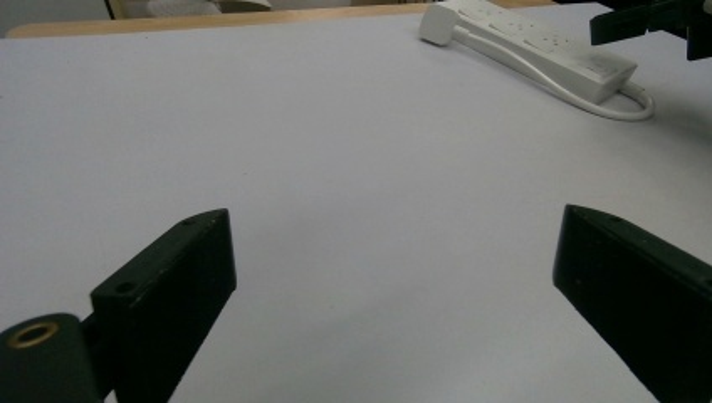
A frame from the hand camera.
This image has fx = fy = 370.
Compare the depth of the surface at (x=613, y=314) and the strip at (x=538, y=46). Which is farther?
strip at (x=538, y=46)
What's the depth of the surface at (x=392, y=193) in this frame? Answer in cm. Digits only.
22.9
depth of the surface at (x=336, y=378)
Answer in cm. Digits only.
14.9
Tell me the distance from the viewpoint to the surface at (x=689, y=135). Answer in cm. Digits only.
32.2
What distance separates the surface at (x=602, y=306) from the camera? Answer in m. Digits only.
0.083
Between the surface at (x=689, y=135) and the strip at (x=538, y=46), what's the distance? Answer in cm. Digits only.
15.6
